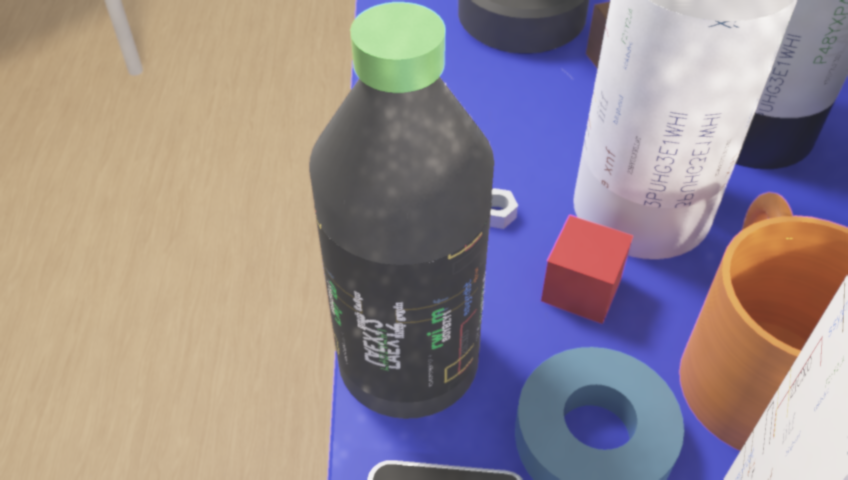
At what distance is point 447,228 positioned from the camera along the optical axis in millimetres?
299

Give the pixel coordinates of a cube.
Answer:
(585,268)

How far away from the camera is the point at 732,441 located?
382mm

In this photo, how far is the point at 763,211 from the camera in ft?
1.321

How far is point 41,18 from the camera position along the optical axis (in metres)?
1.807

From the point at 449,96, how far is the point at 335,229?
63mm

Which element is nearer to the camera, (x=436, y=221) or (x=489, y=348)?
(x=436, y=221)

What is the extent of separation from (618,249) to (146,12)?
163.6cm

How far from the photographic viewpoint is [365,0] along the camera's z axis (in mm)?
610

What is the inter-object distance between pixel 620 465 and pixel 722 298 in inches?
3.20

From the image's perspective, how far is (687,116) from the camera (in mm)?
379

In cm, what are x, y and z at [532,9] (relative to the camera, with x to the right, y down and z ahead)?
(6.9, -14.6, 54.3)

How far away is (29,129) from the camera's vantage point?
5.194 ft

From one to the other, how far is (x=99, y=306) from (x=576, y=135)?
1.012 meters

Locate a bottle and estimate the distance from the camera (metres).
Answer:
(403, 219), 0.292 metres

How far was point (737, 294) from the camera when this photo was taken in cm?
40.5

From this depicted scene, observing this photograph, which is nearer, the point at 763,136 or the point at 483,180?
the point at 483,180

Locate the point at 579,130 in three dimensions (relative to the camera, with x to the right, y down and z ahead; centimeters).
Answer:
(9.5, -6.7, 52.1)

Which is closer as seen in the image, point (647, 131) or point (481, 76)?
point (647, 131)
